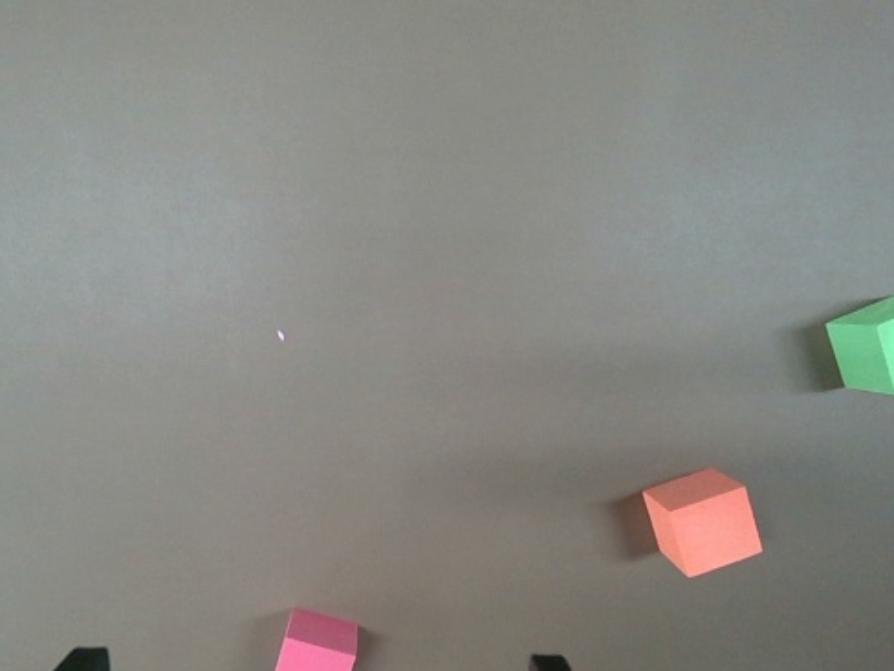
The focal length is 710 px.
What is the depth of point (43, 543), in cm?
61.9
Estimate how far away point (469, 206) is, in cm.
57.0
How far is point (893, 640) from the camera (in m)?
0.640
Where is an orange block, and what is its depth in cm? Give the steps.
Location: (700, 519)
Opposite edges: (688, 475), (718, 568)
Size in the image = sqrt((718 - 688)^2 + (568 - 475)^2) = 98 px
Actual size: about 7.9 cm
Depth = focal length * actual size / size in the image = 710 * 7.9 / 98 = 57.2 cm
